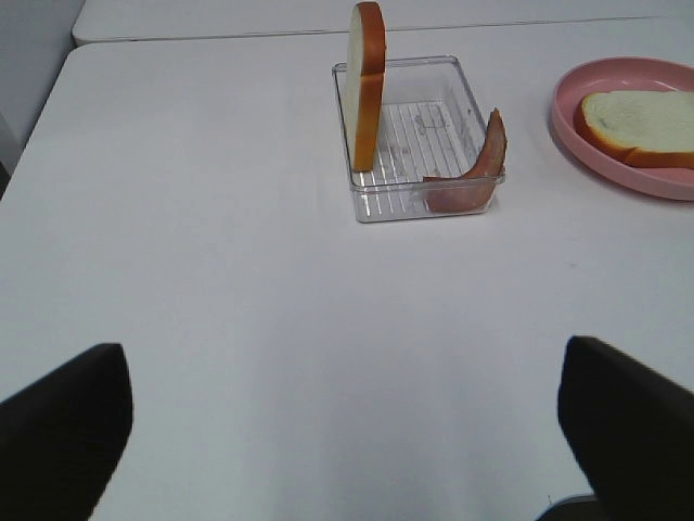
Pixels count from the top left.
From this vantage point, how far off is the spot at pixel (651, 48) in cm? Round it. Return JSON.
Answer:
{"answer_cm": 67}
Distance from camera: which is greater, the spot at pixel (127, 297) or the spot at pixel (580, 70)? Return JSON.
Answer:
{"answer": "spot at pixel (580, 70)"}
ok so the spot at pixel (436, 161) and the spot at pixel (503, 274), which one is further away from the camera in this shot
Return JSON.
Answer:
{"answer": "spot at pixel (436, 161)"}
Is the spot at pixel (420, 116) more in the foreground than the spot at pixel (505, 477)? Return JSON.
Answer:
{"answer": false}
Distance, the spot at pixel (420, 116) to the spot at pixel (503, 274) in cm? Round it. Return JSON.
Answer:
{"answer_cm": 22}
